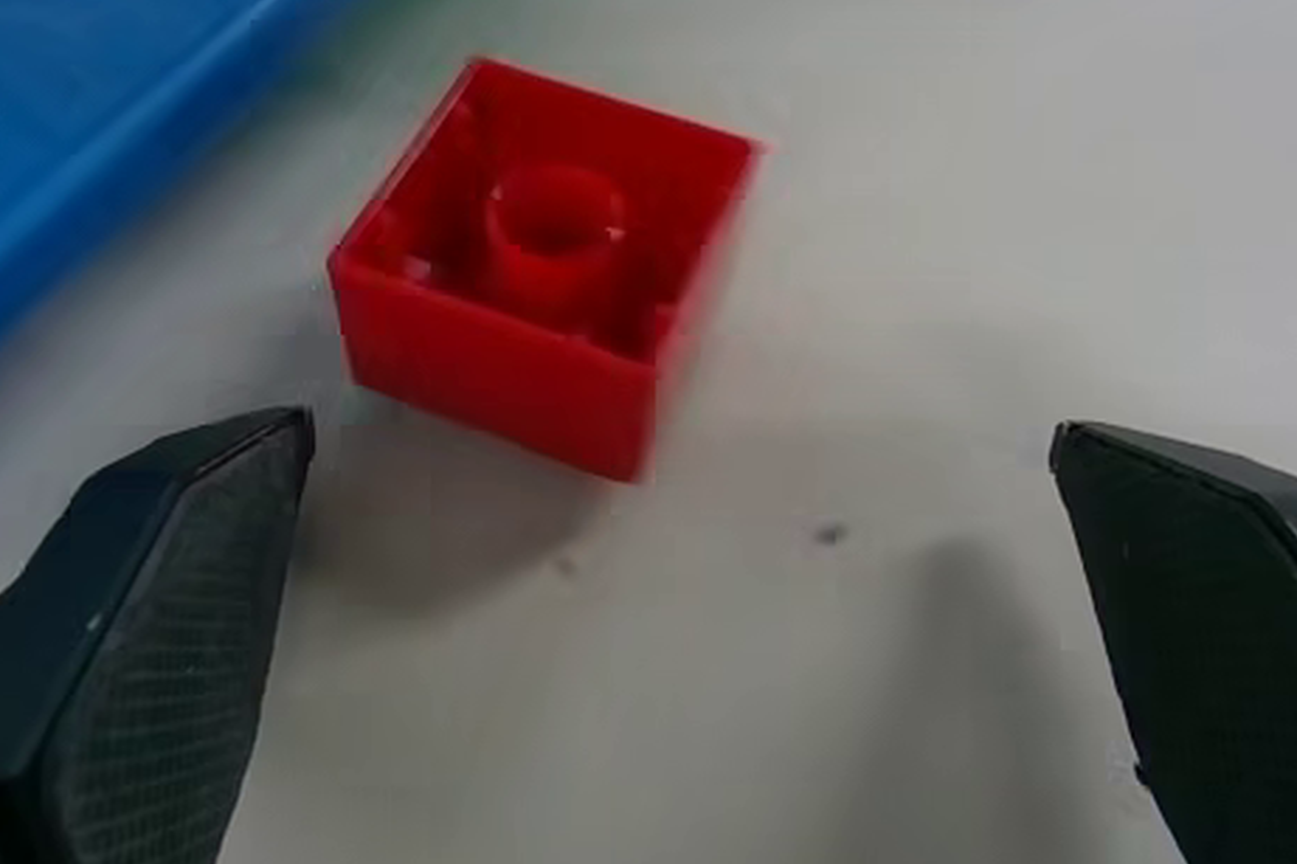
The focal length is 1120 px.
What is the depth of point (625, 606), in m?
0.110
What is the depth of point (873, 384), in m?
0.123
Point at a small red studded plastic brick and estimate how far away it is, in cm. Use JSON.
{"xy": [519, 274], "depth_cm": 10.7}
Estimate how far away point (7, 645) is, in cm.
6.2
